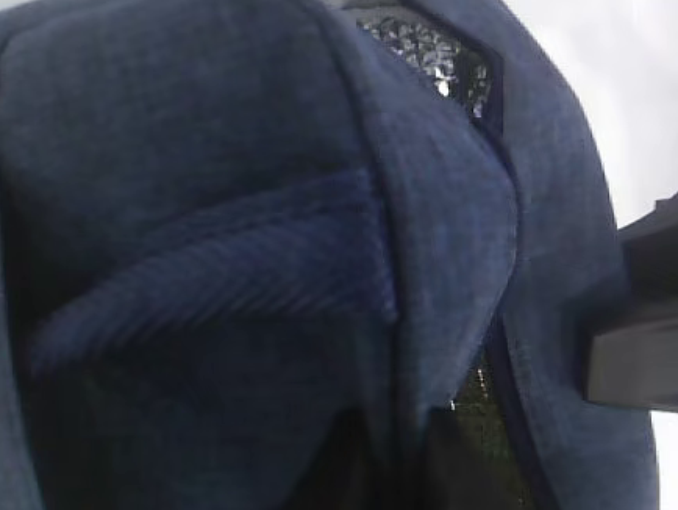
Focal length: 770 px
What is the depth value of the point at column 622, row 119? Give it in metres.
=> Close to 0.497 m.
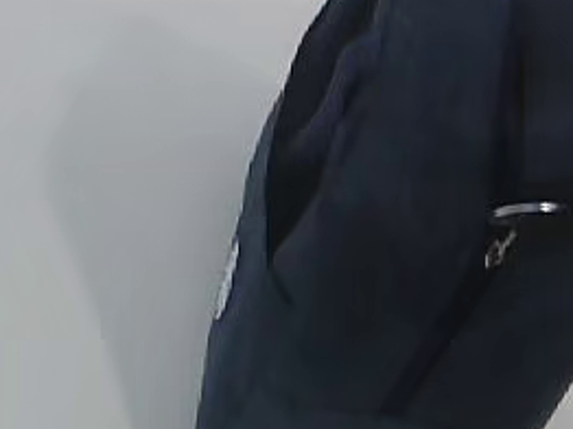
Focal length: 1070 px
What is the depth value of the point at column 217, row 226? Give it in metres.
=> Close to 0.539 m.
